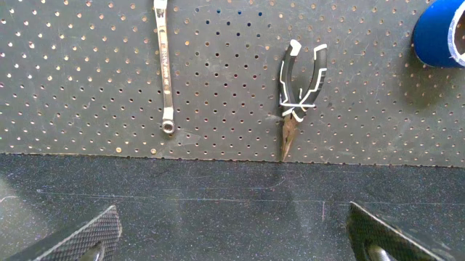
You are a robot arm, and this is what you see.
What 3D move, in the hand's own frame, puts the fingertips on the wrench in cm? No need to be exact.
9 cm to the left; 7 cm up; 23 cm forward
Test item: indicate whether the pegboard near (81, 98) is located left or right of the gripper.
left
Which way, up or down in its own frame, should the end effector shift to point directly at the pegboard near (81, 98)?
down
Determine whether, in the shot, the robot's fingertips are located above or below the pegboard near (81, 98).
below
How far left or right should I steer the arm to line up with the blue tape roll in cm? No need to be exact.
24 cm to the right
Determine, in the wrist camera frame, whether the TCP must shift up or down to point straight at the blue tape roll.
up
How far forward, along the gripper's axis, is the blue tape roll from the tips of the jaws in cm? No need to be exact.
roughly 23 cm
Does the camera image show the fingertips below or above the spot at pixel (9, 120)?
below
